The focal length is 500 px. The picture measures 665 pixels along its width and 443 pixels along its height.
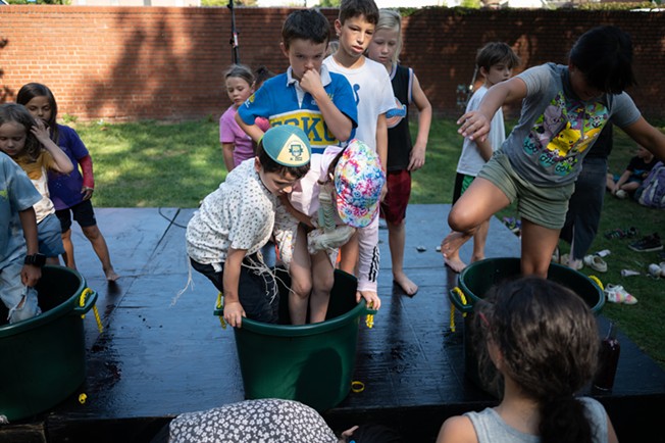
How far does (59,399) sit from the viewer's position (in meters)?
2.19

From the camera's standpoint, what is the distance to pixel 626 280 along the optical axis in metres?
4.09

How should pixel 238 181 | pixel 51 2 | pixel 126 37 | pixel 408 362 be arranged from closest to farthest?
1. pixel 238 181
2. pixel 408 362
3. pixel 126 37
4. pixel 51 2

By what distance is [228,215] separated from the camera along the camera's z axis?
204cm

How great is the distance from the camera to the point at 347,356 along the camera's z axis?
7.05 ft

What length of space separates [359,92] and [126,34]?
26.0 ft

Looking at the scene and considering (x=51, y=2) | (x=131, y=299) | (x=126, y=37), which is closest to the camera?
(x=131, y=299)

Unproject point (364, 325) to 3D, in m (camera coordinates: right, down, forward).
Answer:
(0.19, 0.61, 2.94)

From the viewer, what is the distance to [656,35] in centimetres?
1000

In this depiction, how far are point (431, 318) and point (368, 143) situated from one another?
110cm

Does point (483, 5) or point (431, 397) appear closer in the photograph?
point (431, 397)

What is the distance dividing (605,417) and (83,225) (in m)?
3.06

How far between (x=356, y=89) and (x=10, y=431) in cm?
221

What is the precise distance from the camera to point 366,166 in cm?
185

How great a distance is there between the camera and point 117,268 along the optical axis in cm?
351

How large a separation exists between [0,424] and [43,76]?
8596 millimetres

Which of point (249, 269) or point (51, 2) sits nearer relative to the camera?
point (249, 269)

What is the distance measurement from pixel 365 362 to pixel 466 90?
853 cm

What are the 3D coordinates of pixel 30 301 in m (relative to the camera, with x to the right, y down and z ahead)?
(-1.39, 0.37, 2.31)

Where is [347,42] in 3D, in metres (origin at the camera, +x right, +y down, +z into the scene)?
(0.08, -0.92, 2.58)

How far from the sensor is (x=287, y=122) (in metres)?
2.40

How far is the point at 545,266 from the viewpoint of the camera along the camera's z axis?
2.64 m

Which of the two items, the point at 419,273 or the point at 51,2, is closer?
the point at 419,273
